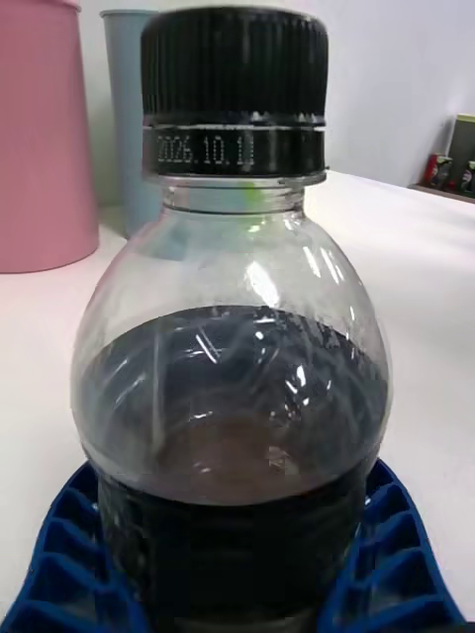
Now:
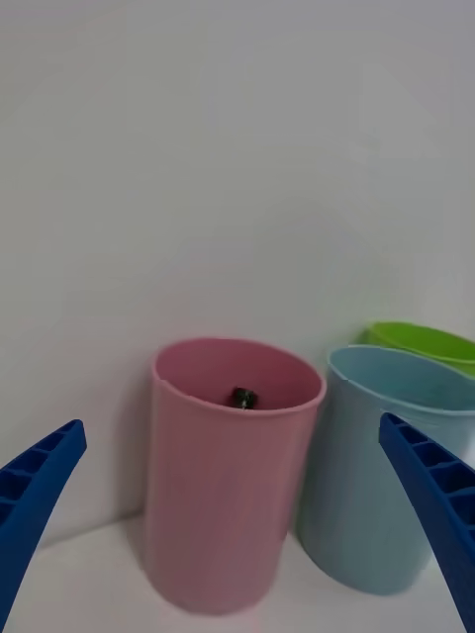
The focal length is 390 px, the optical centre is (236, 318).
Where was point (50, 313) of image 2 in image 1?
out of view
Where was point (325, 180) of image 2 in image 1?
out of view
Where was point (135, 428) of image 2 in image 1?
out of view
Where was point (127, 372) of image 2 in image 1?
out of view
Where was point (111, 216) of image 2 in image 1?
out of view
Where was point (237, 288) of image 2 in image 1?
out of view
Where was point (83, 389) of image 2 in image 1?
out of view
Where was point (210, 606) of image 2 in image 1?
[13, 263]
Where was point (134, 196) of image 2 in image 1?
out of view
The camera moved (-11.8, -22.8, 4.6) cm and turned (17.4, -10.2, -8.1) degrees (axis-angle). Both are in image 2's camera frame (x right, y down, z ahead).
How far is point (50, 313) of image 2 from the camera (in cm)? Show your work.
Same point in image 1: out of view, so can't triangulate
Depth by eye ≈ 34.4 cm
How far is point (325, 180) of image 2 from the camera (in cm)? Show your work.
Same point in image 1: out of view, so can't triangulate
Depth by eye ≈ 46.6 cm
